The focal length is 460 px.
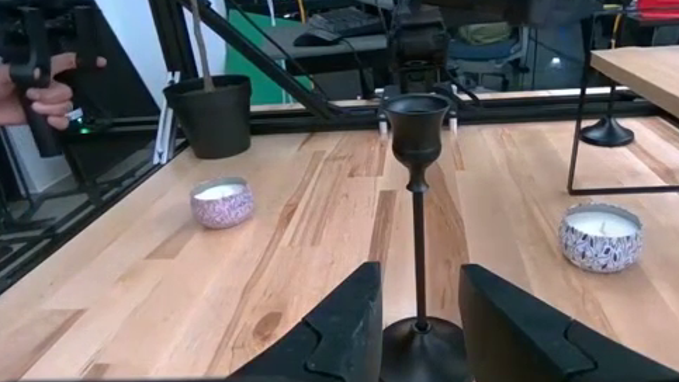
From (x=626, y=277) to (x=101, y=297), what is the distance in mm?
426

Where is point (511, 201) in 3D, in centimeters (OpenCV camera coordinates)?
(18.0, 1.1, 46.4)

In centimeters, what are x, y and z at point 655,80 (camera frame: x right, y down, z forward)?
(21.5, -7.6, 29.1)

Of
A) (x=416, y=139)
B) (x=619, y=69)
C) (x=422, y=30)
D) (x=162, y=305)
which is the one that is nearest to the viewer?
(x=416, y=139)

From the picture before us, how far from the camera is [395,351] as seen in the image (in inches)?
11.37

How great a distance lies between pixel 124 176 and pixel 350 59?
0.643m

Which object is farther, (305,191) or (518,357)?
(305,191)

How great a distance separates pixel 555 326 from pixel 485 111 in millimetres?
678

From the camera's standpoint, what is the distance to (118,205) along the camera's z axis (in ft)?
1.867

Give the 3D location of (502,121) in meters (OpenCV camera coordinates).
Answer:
(0.255, -0.109, 0.695)

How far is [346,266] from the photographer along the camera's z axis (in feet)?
1.298

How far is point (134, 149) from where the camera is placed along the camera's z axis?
0.825 metres

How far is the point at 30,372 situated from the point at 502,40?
3.051m

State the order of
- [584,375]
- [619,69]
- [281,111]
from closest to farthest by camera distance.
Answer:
[584,375] → [619,69] → [281,111]

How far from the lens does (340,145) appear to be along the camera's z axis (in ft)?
2.214

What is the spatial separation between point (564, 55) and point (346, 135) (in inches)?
119.40

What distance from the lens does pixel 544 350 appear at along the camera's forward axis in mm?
62

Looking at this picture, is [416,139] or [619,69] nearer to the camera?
[416,139]

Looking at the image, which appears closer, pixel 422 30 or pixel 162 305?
pixel 162 305

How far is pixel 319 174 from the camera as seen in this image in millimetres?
585

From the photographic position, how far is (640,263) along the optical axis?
34.4cm

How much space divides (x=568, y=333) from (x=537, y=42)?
3475 mm

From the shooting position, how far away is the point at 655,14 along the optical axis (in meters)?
1.897
